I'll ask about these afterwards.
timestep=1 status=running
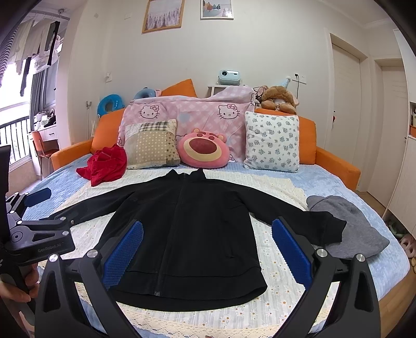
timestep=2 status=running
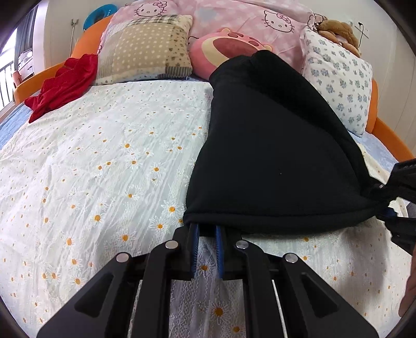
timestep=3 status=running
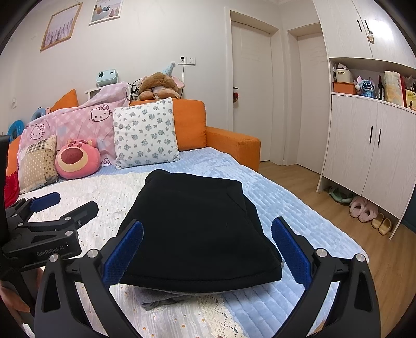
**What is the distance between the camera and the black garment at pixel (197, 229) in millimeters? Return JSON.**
{"result_mm": 215}

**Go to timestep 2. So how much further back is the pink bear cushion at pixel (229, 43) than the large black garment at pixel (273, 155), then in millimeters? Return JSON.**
{"result_mm": 275}

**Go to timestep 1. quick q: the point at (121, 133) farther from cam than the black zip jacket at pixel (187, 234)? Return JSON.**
{"result": true}

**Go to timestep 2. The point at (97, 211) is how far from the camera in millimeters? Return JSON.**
{"result_mm": 106}

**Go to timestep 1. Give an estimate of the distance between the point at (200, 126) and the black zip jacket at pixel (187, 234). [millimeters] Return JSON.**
{"result_mm": 863}

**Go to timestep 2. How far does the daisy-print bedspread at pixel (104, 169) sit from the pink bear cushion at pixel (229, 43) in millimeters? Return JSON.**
{"result_mm": 522}

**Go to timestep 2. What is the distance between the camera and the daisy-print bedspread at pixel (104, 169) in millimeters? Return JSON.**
{"result_mm": 139}

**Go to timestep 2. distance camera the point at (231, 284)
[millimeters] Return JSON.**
{"result_mm": 88}

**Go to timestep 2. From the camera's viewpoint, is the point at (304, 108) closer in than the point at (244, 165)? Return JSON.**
{"result": false}

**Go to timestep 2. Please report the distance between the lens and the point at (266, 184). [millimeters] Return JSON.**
{"result_mm": 107}

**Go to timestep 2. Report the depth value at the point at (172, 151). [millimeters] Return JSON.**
{"result_mm": 170}

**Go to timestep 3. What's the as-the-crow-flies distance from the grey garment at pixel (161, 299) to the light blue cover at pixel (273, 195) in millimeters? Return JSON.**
{"result_mm": 412}

